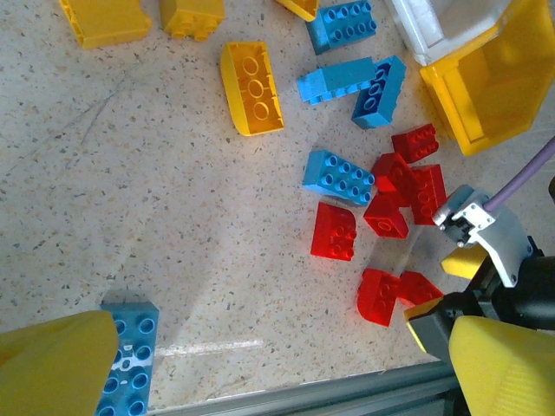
The distance from the fingertips to the light blue brick @ (340,25) is 0.277 metres.
In its own frame, the gripper should go toward the blue lego @ (376,103) by 0.085 metres to the right and 0.018 metres up.
Moving straight along its axis, the tool tip reaches the level of the blue lego @ (376,103) after 0.251 metres.
